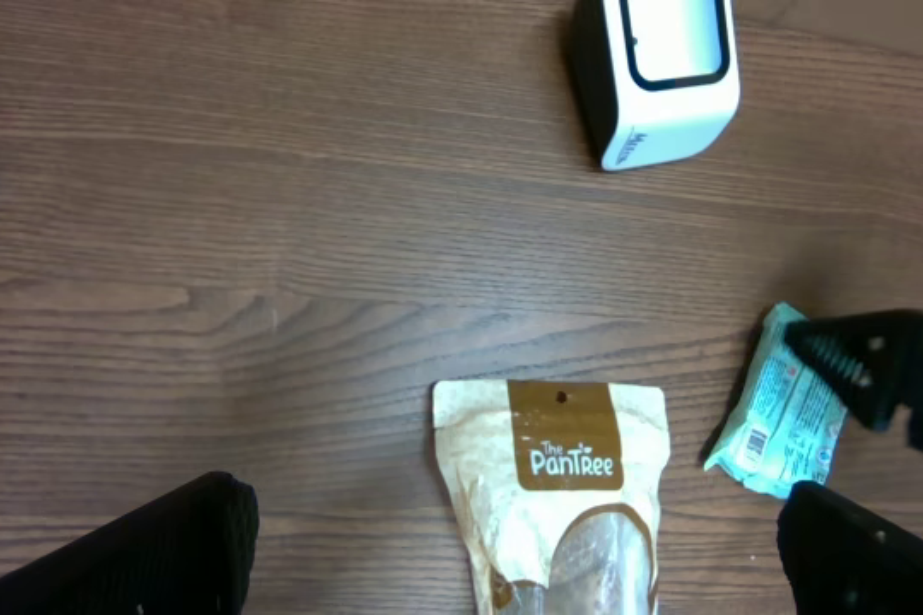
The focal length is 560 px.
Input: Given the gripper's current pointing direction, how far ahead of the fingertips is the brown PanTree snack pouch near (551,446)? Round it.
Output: 0.18 meters
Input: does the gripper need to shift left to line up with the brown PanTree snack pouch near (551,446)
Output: no
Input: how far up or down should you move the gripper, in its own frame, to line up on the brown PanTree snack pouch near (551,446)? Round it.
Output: down: 0.14 meters
